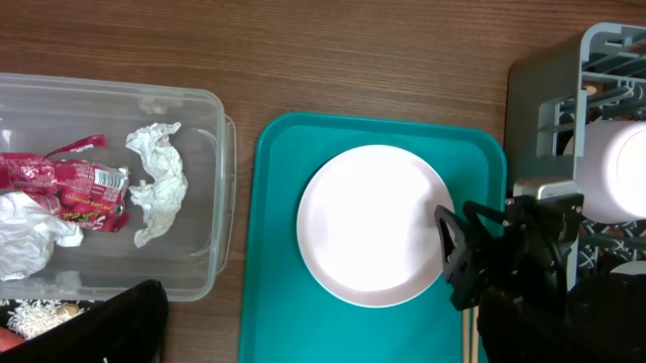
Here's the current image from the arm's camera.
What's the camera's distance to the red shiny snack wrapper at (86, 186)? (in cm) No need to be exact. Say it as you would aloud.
thirty-five centimetres

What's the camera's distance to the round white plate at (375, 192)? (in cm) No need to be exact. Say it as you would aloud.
thirty-nine centimetres

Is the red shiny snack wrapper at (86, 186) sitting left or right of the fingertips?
left

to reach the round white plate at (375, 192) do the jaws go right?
yep

